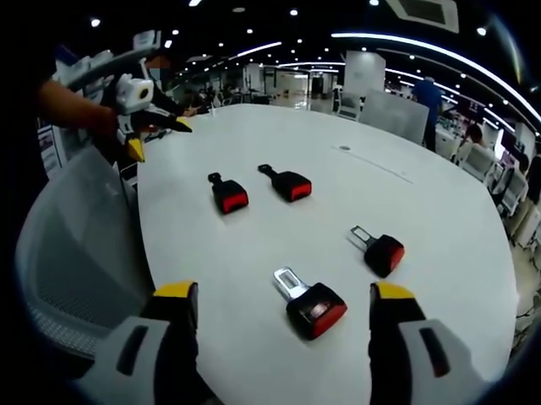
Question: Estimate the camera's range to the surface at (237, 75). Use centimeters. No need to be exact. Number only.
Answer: 504

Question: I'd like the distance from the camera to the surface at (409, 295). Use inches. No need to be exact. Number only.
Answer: 3

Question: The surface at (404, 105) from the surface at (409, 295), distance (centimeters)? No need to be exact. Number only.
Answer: 117

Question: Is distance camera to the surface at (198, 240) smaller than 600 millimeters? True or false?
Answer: true

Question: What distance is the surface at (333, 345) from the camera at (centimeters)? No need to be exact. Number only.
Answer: 13

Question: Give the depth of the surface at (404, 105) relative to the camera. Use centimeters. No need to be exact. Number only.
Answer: 74

